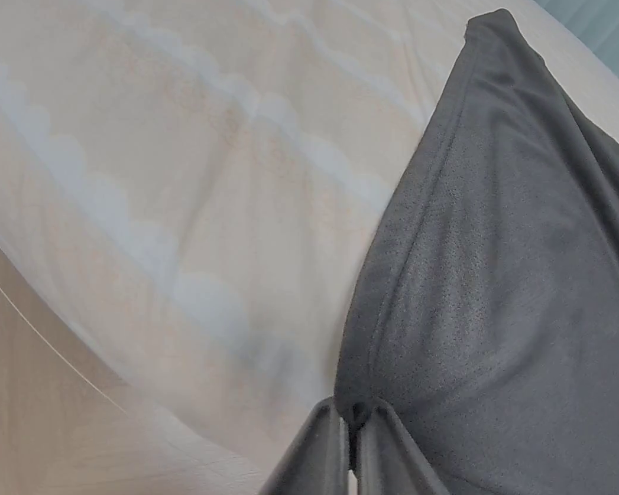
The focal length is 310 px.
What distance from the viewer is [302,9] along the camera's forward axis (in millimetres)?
176

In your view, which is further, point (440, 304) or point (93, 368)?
point (93, 368)

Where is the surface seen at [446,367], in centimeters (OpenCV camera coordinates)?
(4.9, 4.4, 10.1)

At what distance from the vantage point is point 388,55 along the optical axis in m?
0.179

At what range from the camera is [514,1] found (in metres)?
0.504

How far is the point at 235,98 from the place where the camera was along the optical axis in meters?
0.129

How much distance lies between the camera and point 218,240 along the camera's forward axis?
103 millimetres

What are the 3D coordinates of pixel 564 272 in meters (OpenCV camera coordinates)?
(0.138, 0.014, 0.133)

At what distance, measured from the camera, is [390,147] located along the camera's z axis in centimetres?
13.9

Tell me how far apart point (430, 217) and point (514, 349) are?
6.8 cm

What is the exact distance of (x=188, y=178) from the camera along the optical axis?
0.109 metres

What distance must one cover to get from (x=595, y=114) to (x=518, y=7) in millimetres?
408

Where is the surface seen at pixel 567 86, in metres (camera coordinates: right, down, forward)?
(0.339, -0.220, 0.293)

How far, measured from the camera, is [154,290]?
0.315ft

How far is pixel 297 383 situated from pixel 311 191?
0.069m

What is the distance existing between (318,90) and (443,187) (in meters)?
0.078

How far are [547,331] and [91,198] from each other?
200 mm

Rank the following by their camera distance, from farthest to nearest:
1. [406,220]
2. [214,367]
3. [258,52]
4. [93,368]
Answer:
[93,368] > [258,52] > [406,220] > [214,367]

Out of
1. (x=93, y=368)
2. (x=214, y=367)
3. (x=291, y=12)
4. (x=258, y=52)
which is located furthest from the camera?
(x=93, y=368)

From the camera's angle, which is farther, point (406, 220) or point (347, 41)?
point (347, 41)

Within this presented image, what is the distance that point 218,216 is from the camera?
0.106m

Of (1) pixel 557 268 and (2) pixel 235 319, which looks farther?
(1) pixel 557 268

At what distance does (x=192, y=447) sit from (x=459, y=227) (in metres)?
0.483
